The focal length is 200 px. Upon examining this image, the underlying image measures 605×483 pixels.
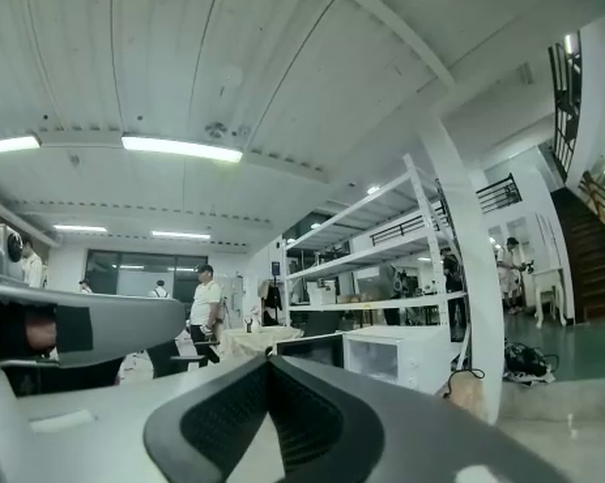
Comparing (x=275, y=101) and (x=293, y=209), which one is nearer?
(x=275, y=101)

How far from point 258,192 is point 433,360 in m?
3.13

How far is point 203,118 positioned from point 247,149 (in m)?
0.66

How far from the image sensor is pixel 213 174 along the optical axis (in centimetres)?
255.7

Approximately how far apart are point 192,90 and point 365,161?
194.0cm

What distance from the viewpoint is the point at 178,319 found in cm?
8.7

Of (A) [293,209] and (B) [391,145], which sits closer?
(B) [391,145]

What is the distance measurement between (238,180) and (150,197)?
1.57 metres

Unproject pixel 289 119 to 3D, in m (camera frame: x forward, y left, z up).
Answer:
(1.915, 0.110, 1.278)

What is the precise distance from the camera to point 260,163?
7.549 feet

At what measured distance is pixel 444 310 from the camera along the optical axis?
98.4cm

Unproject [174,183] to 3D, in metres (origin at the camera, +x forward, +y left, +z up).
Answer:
(2.547, 1.878, 0.911)

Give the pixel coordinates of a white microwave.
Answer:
(396, 354)

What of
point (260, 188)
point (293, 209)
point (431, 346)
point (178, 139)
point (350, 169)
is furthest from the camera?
point (293, 209)

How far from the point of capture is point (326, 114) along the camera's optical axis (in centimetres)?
190.0

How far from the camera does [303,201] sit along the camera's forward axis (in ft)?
11.07

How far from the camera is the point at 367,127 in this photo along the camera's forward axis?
2.10m

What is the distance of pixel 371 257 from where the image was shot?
180.2 cm
